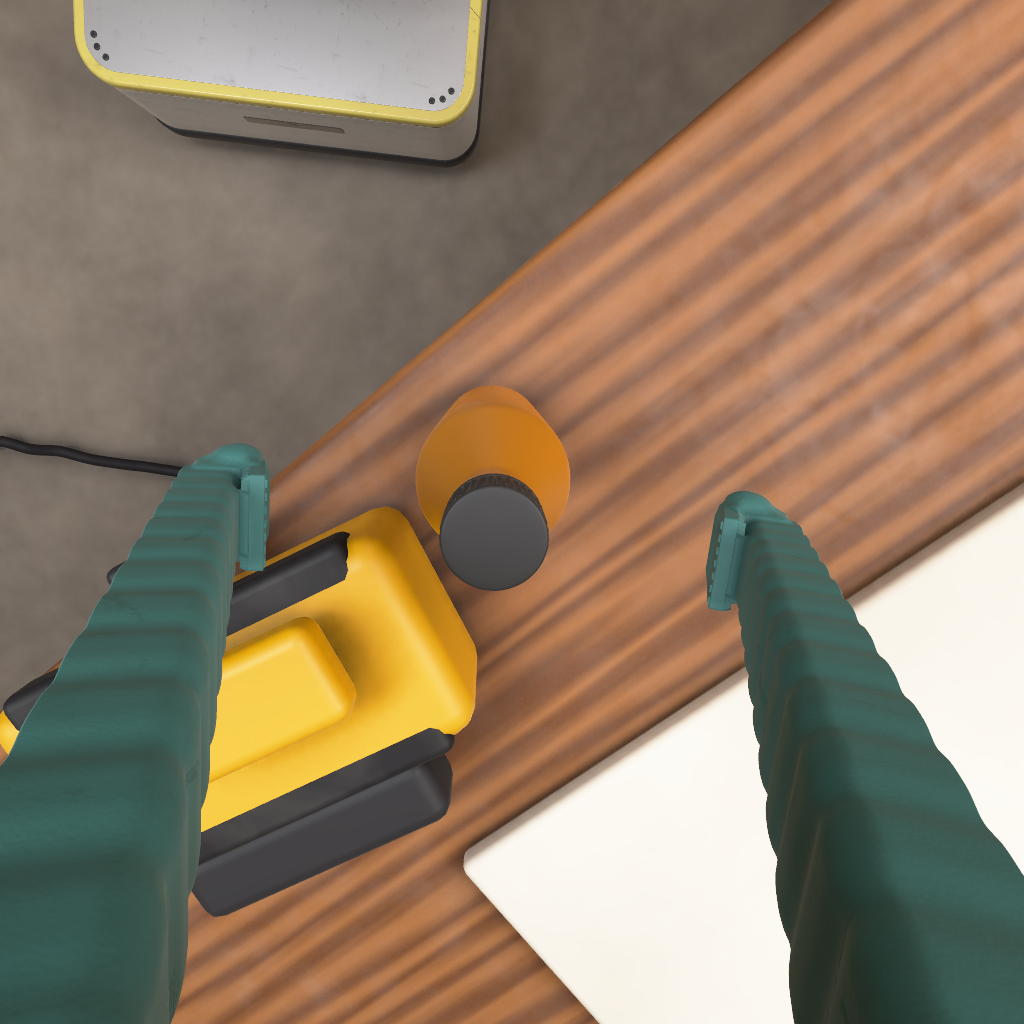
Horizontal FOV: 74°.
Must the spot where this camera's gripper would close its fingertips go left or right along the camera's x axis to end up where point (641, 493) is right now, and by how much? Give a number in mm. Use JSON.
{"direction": "right", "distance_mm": 102}

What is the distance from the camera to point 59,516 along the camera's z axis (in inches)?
50.83

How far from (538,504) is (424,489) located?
8.8 centimetres

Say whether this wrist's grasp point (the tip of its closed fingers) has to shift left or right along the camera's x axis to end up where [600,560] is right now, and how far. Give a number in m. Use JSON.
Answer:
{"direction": "right", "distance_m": 0.074}

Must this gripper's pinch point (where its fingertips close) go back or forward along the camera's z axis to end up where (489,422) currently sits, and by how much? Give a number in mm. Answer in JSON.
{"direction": "back", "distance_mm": 22}

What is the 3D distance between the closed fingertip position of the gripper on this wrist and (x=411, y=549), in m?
0.156

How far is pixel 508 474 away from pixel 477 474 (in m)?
0.011

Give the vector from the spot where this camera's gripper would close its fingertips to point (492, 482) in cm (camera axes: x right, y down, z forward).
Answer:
(0.2, -1.3, -9.2)

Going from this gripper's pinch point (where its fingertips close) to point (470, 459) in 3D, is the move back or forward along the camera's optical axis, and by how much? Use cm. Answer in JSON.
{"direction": "back", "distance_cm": 4.2}

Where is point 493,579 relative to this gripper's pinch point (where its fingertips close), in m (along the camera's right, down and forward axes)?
(0.002, 0.018, -0.091)

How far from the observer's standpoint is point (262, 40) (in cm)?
87.8

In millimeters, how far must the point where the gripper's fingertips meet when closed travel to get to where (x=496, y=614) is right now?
221

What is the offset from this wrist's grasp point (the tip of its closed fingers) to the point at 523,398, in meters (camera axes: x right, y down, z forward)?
(0.015, -0.073, 0.118)

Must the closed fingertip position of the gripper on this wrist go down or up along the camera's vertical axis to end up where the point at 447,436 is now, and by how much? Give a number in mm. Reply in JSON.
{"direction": "up", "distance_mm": 35}

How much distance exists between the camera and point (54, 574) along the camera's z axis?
1316 millimetres

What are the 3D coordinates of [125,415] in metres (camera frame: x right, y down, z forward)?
(-0.710, -0.177, 1.253)

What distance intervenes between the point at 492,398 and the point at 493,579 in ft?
0.449

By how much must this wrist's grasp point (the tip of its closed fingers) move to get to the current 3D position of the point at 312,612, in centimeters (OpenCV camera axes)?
(-10.6, 5.4, 8.8)

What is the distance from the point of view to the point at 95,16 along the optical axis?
0.867m

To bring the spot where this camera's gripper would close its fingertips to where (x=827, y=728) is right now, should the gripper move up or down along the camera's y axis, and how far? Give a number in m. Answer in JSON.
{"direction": "down", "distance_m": 0.033}
